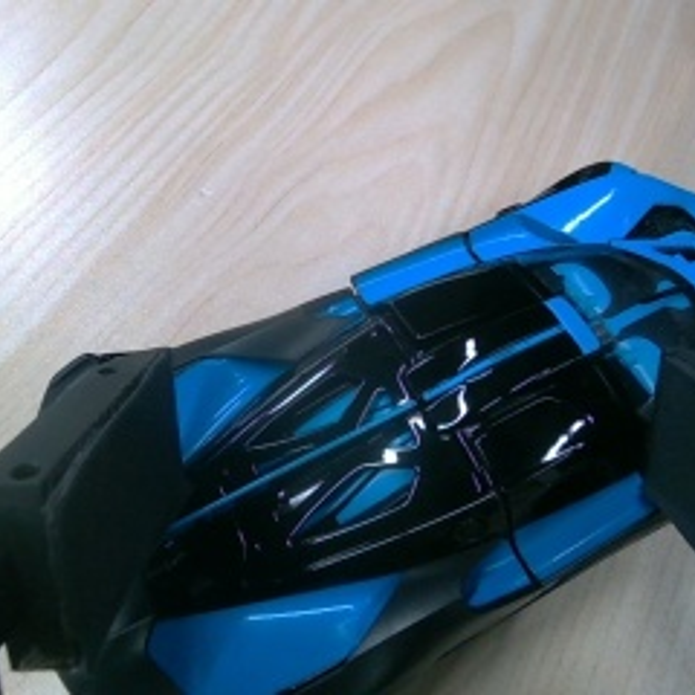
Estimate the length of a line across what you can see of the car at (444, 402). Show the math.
True size: about 6.4 cm
Opposite edges: (385, 266), (532, 600)
Size in the image = sqrt((532 - 385)^2 + (600 - 266)^2) = 365 px
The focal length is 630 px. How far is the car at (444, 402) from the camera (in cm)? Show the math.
Depth = focal length * true size / size in the image = 630 * 6.4 / 365 = 11.0 cm
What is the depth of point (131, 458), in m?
0.08
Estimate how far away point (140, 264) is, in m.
0.16
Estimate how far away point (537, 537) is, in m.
0.10
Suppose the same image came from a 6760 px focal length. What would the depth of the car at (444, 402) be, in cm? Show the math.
Depth = focal length * true size / size in the image = 6760 * 6.4 / 365 = 118.5 cm
